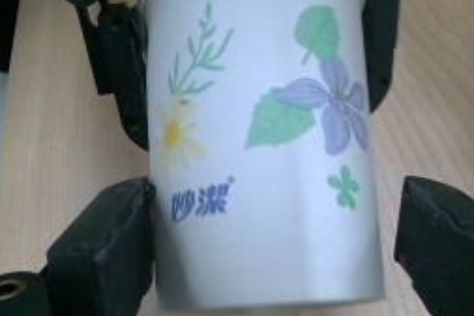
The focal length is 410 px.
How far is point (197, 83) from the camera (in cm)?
7.6
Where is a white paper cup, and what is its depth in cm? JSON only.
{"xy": [261, 144], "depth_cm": 7.1}
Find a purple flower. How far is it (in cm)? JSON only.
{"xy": [306, 94], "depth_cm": 7.3}
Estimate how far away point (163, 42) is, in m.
0.083
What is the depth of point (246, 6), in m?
0.076
